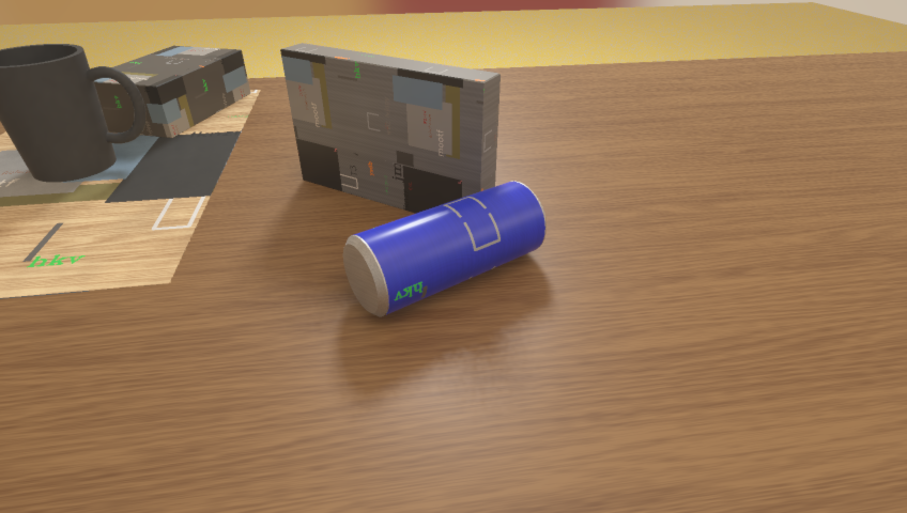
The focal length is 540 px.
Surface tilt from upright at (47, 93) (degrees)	3
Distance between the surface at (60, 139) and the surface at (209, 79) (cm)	19.5
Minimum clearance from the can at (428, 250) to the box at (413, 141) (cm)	0.7
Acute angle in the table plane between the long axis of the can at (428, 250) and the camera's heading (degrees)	54
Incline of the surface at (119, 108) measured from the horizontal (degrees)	90
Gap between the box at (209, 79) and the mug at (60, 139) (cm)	4.4
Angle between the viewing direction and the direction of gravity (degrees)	56
